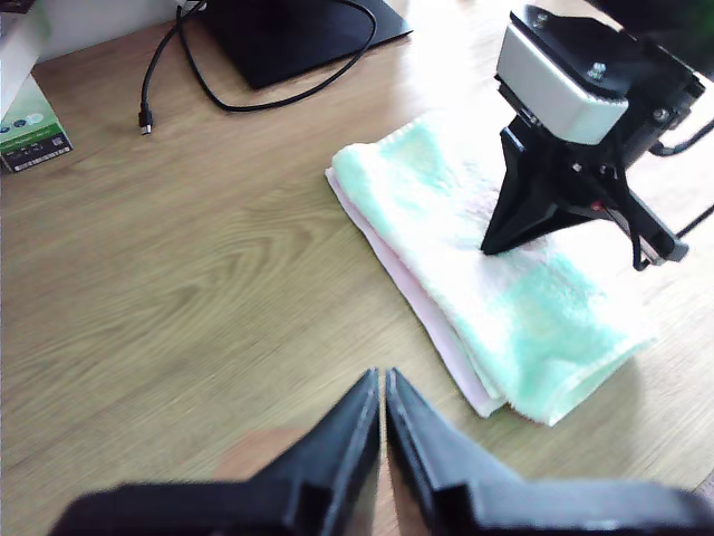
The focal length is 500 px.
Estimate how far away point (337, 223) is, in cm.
38.3
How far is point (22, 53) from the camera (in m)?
0.418
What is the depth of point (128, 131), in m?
0.437
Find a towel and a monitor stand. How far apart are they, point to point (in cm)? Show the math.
Towel: pixel (529, 334), depth: about 32.9 cm
Monitor stand: pixel (276, 39), depth: about 50.0 cm
Gap in the image plane: about 33.3 cm
Depth gap = 50.0 - 32.9 = 17.1 cm
Total distance = sqrt(gap in the image plane^2 + depth gap^2) = sqrt(33.3^2 + 17.1^2) = 37.4 cm
